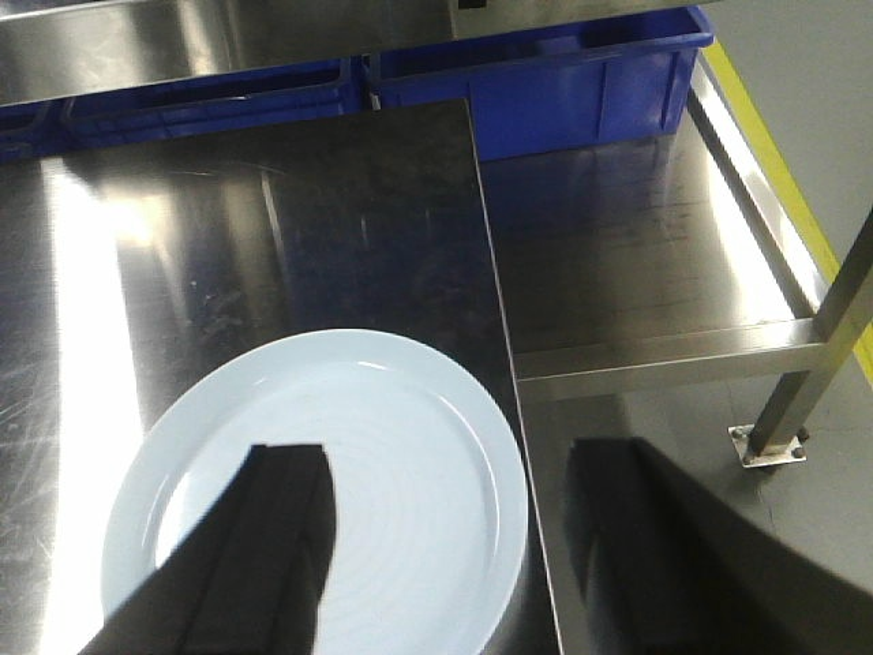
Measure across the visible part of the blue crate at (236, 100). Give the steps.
Physical span ≈ 40.7 cm
Edge pixels: (65, 123), (364, 83)
Apparent span = √((364 − 65)² + (123 − 83)²) = 302 px
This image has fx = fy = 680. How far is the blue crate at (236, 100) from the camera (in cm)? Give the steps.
Depth = focal length × physical span ÷ apparent span = 680 × 40.7 ÷ 302 = 91.6 cm
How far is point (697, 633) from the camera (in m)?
0.076
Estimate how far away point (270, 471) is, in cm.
10.2
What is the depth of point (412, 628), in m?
0.269
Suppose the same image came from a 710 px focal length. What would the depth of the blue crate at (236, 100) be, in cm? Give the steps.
Depth = focal length × physical span ÷ apparent span = 710 × 40.7 ÷ 302 = 95.7 cm
